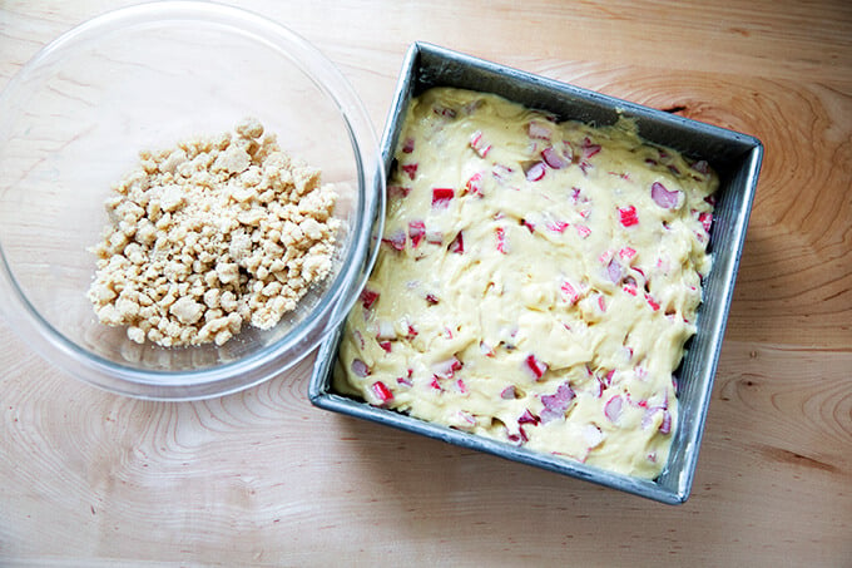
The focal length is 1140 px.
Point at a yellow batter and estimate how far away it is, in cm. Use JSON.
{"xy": [534, 280], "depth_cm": 70.9}
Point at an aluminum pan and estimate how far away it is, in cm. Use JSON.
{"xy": [718, 284], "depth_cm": 70.3}
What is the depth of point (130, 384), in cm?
68.7
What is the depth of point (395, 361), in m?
0.70
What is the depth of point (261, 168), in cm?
70.9
